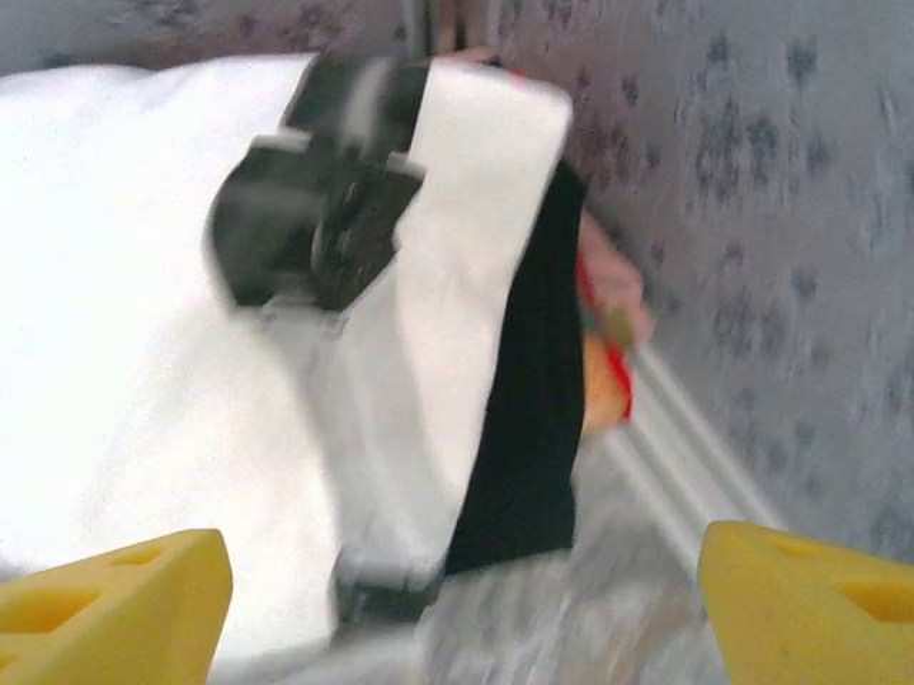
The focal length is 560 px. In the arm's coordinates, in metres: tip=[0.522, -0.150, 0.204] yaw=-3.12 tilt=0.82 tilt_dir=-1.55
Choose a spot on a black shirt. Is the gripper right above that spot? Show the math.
Black shirt: pixel (529, 428)
Going straight down, the gripper lands at: (465, 561)
Error right in the image ≈ 0.029 m
Error up in the image ≈ 0.054 m
Image right, in the arm's axes = (cos(yaw), sin(yaw)) = (cos(-3.12), sin(-3.12)) = (-1.000, -0.022)
Image up, in the arm's axes = (-sin(yaw), cos(yaw)) = (0.022, -1.000)
Move = error right × image right + error up × image up = 0.029 × (-1.000, -0.022) + 0.054 × (0.022, -1.000) = (-0.028, -0.055) m
Goal = tip + move = (0.522, -0.150) + (-0.028, -0.055) = (0.494, -0.205) m
Length of the move = √((-0.028)² + (-0.055)²) = 0.062 m
Lined up (within 0.02 m)? 0.062 ≥ 0.02, so no
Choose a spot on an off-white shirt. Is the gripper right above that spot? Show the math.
Off-white shirt: pixel (143, 400)
Going straight down, the gripper lands at: (465, 561)
Error right in the image ≈ -0.100 m
Error up in the image ≈ 0.048 m
Image right, in the arm's axes = (cos(yaw), sin(yaw)) = (cos(-3.12), sin(-3.12)) = (-1.000, -0.022)
Image up, in the arm's axes = (-sin(yaw), cos(yaw)) = (0.022, -1.000)
Move = error right × image right + error up × image up = -0.100 × (-1.000, -0.022) + 0.048 × (0.022, -1.000) = (0.101, -0.046) m
Goal = tip + move = (0.522, -0.150) + (0.101, -0.046) = (0.623, -0.196) m
Length of the move = √(0.101² + (-0.046)²) = 0.111 m
Lined up (within 0.02 m)? 0.111 ≥ 0.02, so no
